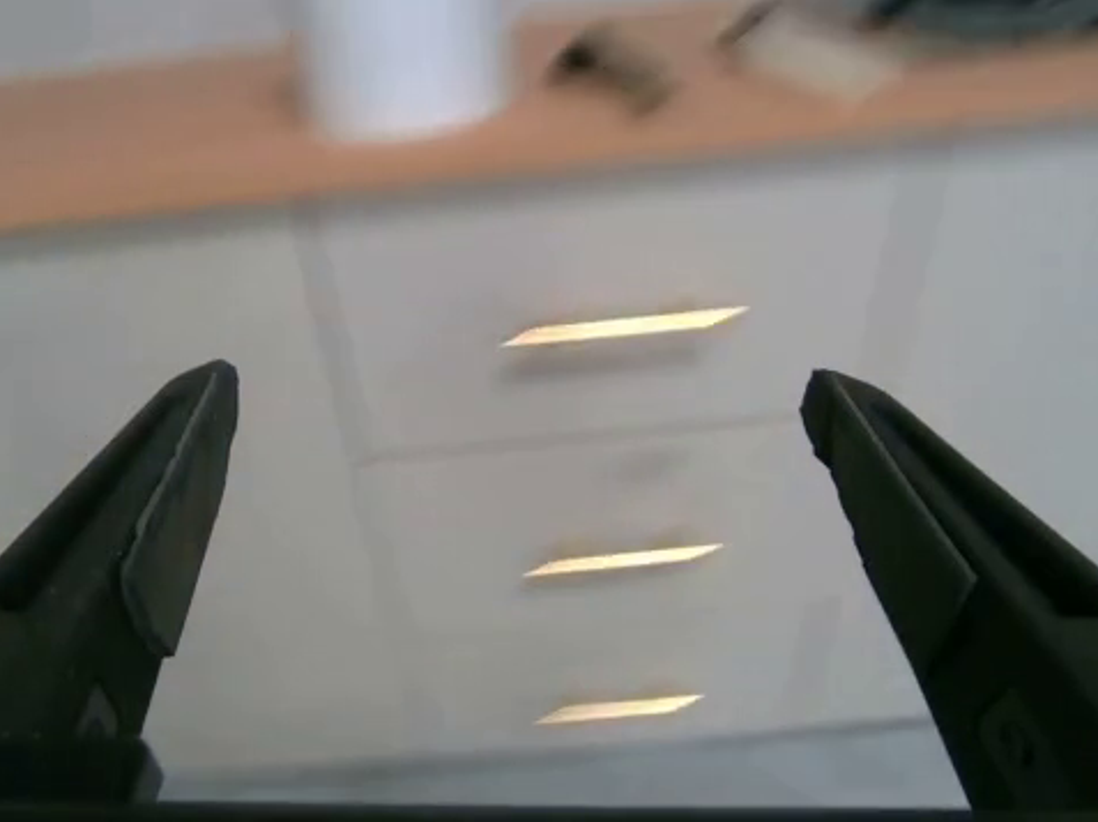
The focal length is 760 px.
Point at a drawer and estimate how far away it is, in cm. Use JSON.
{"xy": [507, 261], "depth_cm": 49.7}
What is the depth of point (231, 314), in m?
0.51
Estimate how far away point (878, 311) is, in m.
0.54
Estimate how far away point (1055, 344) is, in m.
0.56
